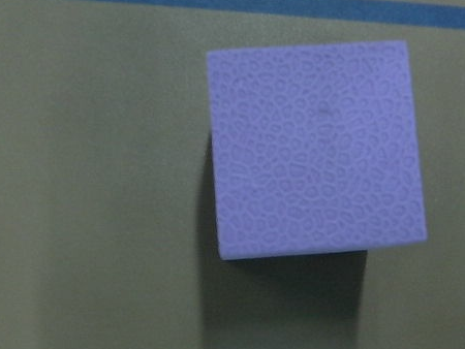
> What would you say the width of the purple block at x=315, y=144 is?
Probably around 6.0 cm.
